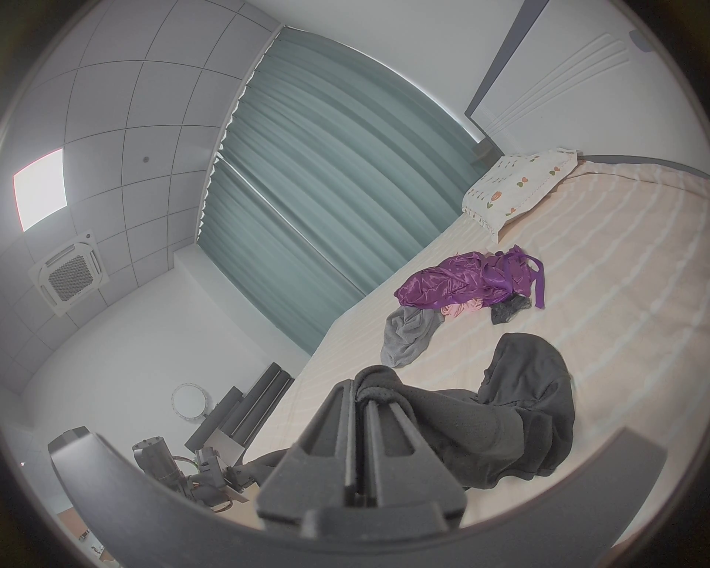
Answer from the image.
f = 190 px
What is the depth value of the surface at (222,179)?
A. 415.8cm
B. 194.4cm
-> B.
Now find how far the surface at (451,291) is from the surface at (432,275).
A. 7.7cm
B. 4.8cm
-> A.
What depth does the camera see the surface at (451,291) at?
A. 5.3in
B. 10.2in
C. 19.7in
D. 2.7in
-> C.
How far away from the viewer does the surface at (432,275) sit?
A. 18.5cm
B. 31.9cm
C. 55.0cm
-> C.
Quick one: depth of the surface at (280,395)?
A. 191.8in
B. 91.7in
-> B.
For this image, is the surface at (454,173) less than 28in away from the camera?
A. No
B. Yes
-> A.
